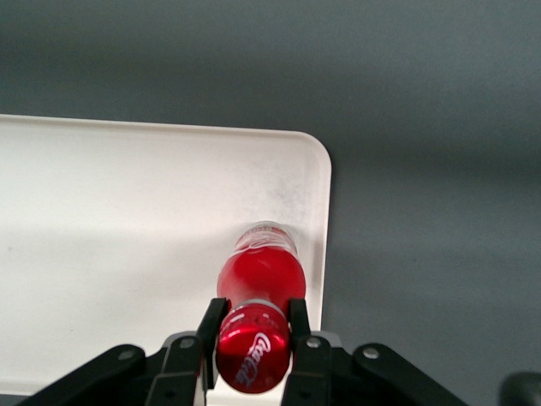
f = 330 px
The actual distance between the tray at (126, 222) and the bottle at (258, 290) is close to 22.1 centimeters.
The point at (501, 91) and the point at (419, 66) sit about 8.3 centimeters from each other.
From the lens, the tray at (126, 222) is about 32.2 centimeters away.
For the bottle at (258, 290) versus the point at (419, 66), the deeper object is the point at (419, 66).
